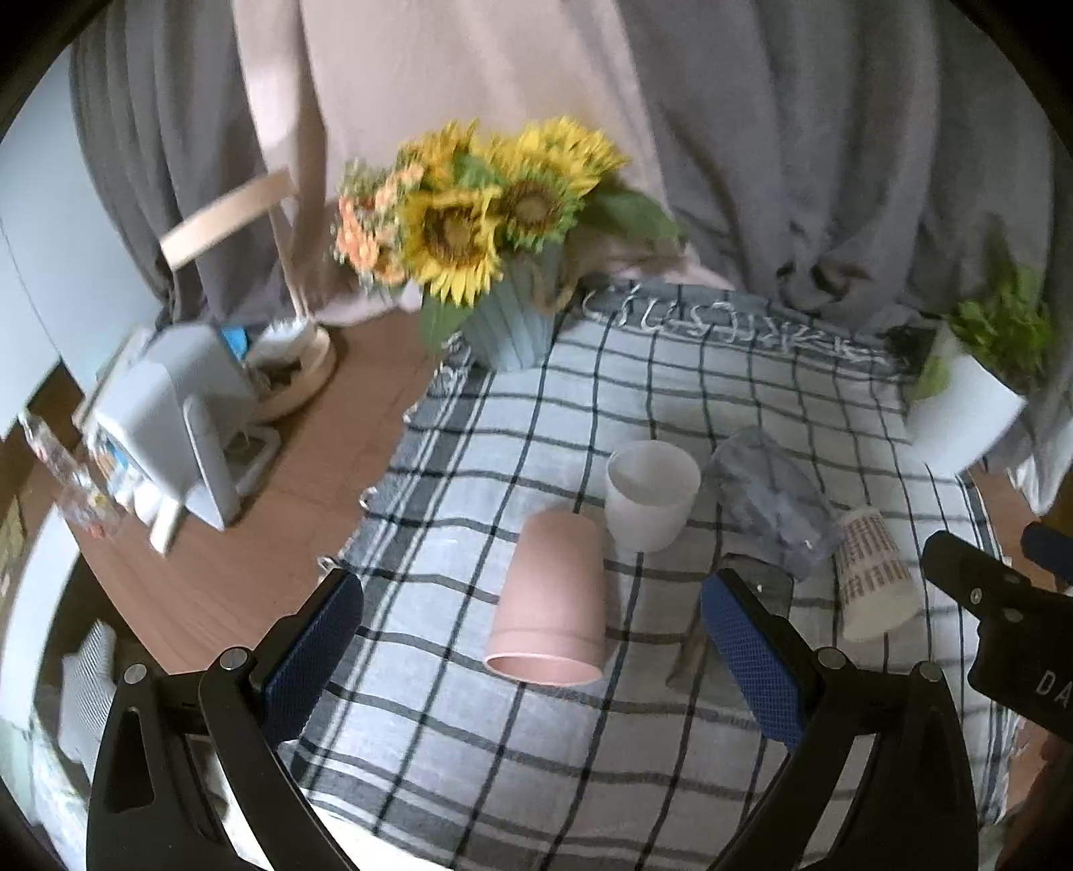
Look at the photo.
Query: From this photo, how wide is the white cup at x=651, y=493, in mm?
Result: 63 millimeters
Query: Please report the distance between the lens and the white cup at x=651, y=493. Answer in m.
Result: 0.274 meters
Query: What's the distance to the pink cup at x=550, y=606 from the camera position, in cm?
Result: 22.6 centimeters
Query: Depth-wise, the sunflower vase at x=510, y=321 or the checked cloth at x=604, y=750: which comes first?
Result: The checked cloth
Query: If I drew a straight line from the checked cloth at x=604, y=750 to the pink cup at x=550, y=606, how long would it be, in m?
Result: 0.115 meters
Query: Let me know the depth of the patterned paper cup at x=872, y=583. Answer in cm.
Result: 20.8 centimeters
